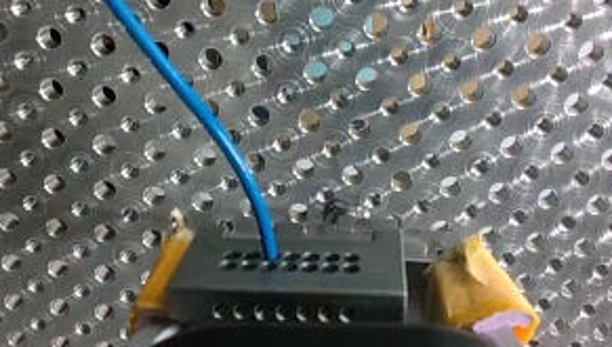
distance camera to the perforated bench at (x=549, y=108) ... 24.2 cm
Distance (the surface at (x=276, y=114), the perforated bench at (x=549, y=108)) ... 10.5 cm
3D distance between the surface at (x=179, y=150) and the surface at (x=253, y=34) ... 5.6 cm
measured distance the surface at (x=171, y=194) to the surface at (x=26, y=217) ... 6.3 cm
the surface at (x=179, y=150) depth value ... 25.4 cm
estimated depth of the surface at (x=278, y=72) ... 24.1 cm
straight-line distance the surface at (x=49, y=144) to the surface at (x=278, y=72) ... 9.8 cm
